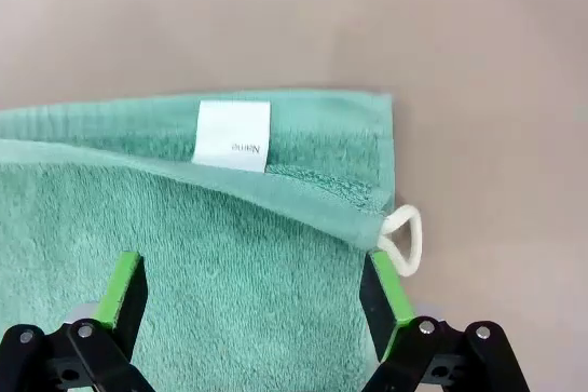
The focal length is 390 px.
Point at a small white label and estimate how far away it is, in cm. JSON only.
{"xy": [231, 127], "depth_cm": 16.8}
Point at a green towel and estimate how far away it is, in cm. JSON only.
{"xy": [27, 199], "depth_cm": 20.3}
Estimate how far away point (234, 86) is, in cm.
17.1
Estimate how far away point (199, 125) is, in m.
0.17
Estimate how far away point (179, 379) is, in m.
0.18
